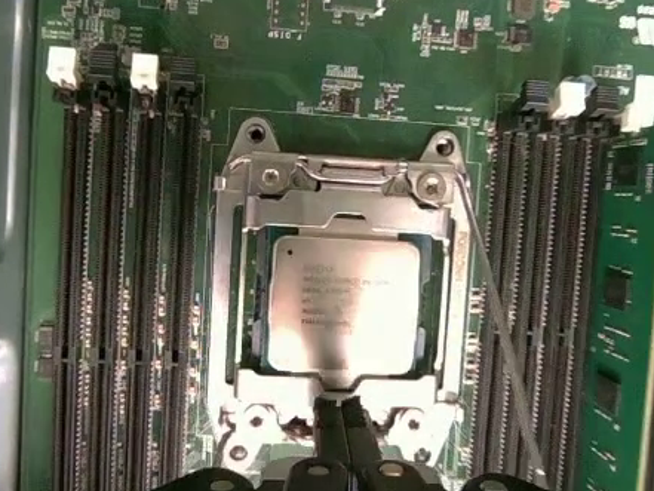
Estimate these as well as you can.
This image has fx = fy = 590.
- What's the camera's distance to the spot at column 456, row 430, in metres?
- Maybe 0.19 m.
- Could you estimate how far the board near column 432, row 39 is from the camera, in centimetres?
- About 18 cm from the camera.
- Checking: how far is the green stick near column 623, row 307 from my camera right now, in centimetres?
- Around 17 cm.
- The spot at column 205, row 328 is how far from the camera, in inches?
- Roughly 7 in.
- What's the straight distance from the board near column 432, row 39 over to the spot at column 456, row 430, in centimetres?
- Somewhere around 12 cm.
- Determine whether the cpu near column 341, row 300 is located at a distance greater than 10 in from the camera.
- no
